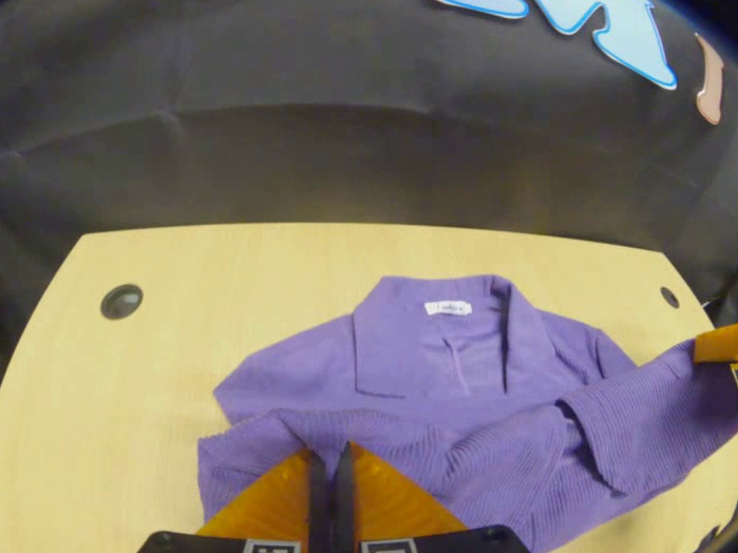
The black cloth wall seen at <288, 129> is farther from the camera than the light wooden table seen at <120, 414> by 16.0 cm.
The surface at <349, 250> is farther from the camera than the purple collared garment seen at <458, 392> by 17.5 cm.
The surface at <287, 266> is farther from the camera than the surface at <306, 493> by 34.5 cm.
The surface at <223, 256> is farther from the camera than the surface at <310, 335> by 10.9 cm.
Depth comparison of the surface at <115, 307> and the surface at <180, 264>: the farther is the surface at <180, 264>.
